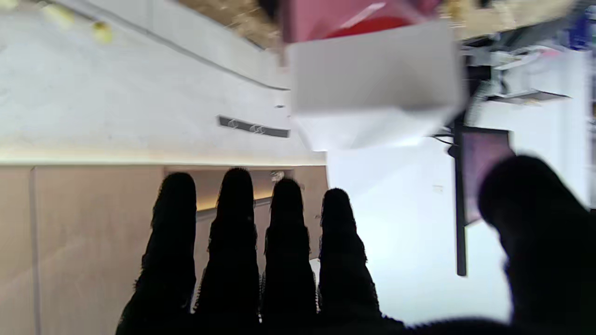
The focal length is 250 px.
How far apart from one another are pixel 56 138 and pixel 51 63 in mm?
140

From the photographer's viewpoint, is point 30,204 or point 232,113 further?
point 232,113

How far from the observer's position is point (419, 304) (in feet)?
7.350

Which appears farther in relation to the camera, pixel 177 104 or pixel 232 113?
pixel 232 113

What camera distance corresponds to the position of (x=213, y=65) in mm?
809

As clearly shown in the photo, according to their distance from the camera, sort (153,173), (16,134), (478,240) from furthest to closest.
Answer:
(478,240) → (153,173) → (16,134)

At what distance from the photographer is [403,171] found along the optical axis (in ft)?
7.212

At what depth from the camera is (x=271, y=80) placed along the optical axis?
106.4 cm

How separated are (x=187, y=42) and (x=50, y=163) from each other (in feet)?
1.551

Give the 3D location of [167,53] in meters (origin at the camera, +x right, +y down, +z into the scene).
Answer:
(-0.321, -0.297, 0.666)

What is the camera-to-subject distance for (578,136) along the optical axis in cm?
157.4

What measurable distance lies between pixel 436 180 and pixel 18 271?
2.394 metres

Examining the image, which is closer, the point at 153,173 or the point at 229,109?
the point at 153,173

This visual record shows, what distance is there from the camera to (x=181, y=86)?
2.274 feet

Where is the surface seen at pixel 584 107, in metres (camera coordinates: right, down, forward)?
(1.822, -0.363, 1.532)

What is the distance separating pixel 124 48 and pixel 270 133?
56.7cm

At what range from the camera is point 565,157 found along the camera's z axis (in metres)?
1.624

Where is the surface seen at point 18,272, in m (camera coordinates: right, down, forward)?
(-0.420, 0.165, 0.384)

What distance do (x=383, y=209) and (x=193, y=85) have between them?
6.548 feet

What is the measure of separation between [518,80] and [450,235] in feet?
4.035

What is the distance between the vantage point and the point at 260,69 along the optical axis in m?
1.012

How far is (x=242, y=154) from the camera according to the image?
0.871m

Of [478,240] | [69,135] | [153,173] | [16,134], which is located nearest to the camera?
[16,134]
